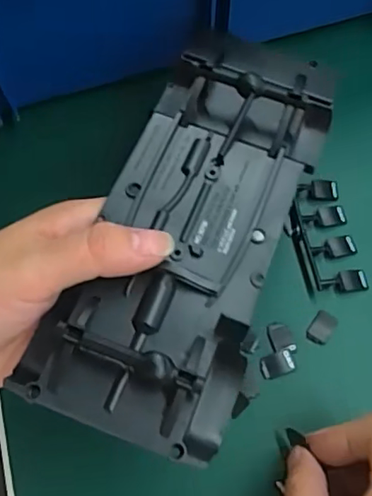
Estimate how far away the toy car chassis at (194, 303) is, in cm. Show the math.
Endpoints: (291, 57), (104, 433)
Actual span ≈ 16.6 cm
Apparent span = sqrt((291 - 104)^2 + (433 - 57)^2) = 420 px
Focal length ≈ 560 px
Depth = focal length * actual span / apparent span = 560 * 16.6 / 420 = 22.1 cm
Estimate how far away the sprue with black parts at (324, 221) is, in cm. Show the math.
Endpoints: (310, 180), (346, 294)
Actual span ≈ 6.4 cm
Apparent span = sqrt((346 - 310)^2 + (294 - 180)^2) = 120 px
Depth = focal length * actual span / apparent span = 560 * 6.4 / 120 = 29.9 cm
